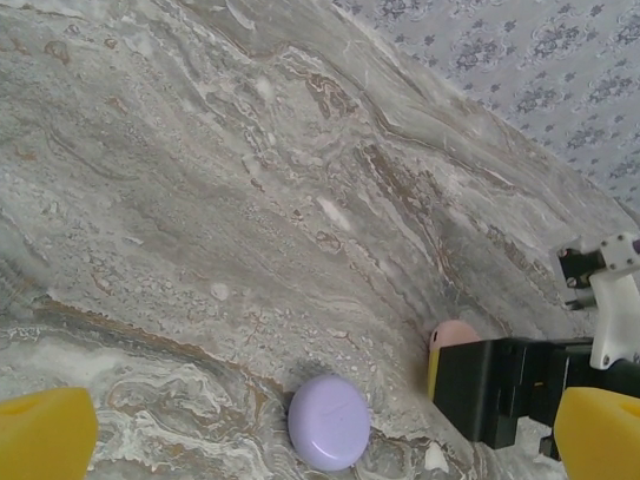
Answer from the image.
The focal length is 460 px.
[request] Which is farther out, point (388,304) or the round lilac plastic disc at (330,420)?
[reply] point (388,304)
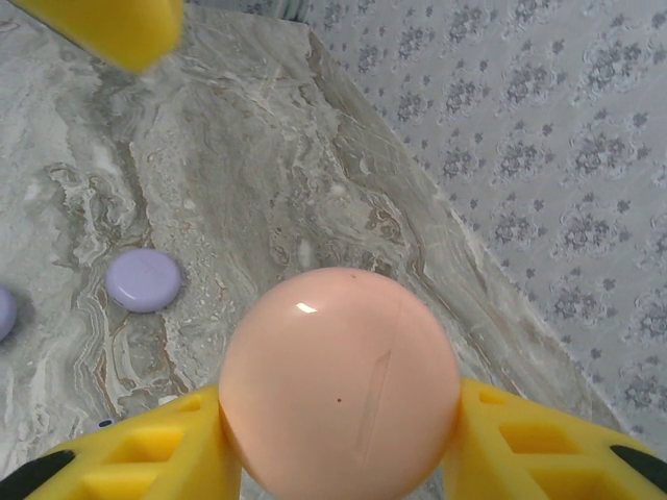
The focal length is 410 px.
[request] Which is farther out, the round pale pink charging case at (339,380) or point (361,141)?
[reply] point (361,141)
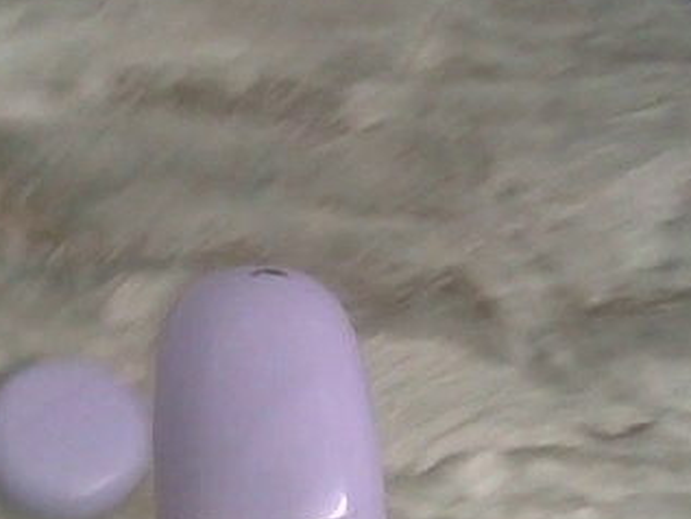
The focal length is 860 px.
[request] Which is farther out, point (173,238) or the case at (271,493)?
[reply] point (173,238)
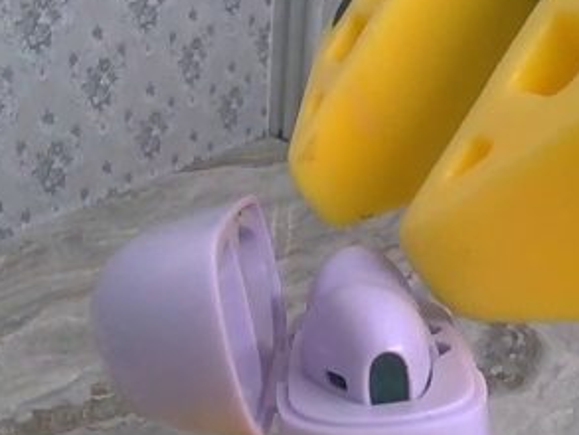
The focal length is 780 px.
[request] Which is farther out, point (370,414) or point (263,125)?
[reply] point (263,125)
